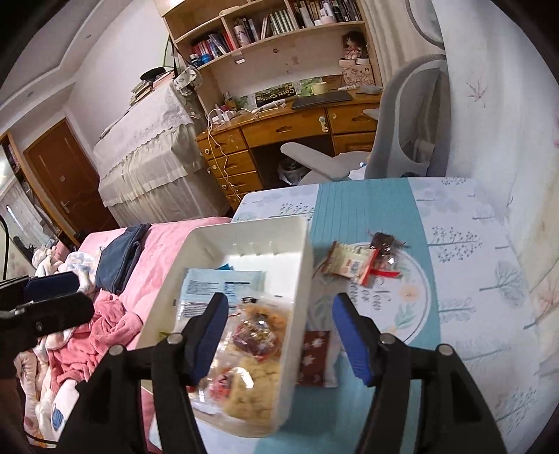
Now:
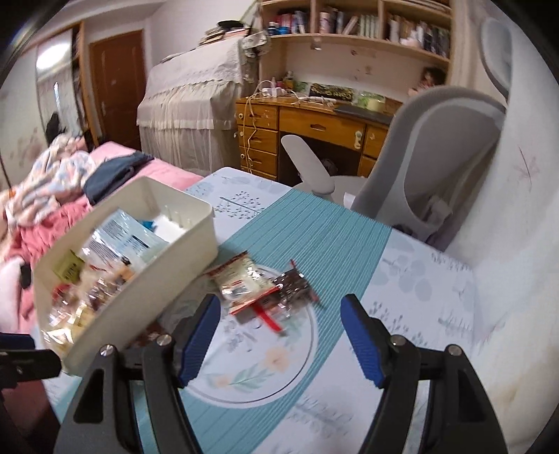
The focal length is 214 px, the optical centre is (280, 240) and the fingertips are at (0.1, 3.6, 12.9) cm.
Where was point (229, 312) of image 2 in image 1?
[359, 285]
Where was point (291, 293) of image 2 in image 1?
[388, 247]
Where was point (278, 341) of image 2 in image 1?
[401, 281]
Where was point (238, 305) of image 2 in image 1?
[361, 276]
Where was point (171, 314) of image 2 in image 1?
[312, 318]
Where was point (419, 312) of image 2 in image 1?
[460, 220]
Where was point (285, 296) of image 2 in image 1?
[384, 253]
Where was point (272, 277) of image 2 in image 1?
[367, 246]
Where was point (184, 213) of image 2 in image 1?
[264, 239]
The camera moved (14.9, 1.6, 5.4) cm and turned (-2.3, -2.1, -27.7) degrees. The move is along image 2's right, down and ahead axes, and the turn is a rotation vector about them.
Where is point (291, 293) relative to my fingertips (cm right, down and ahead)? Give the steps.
Match in image 1: (388, 247)
Lens distortion: too large to triangulate
Depth by eye ≈ 25.4 cm
Right of the camera = (x - centre x) · depth / focal length = (291 - 280) · 25.4 / 214 = 1.3 cm
Down from the camera = (y - centre y) · depth / focal length = (293 - 240) · 25.4 / 214 = 6.3 cm
From the fingertips = (right, down, depth) - fingertips = (1.3, 6.3, 25.4) - (0.1, 3.6, 12.9) = (1.2, 2.7, 12.5) cm
Would closing now pinch that exact spot? no
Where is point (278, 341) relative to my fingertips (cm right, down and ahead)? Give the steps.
Match in image 1: (401, 281)
Lens distortion: too large to triangulate
Depth by eye ≈ 23.0 cm
Right of the camera ≈ -0.2 cm
Down from the camera ≈ 11.7 cm
From the fingertips = (right, down, depth) - fingertips = (-0.2, 11.7, 23.0) - (0.1, 3.6, 12.9) = (-0.3, 8.1, 10.1) cm
Would closing now pinch that exact spot? no
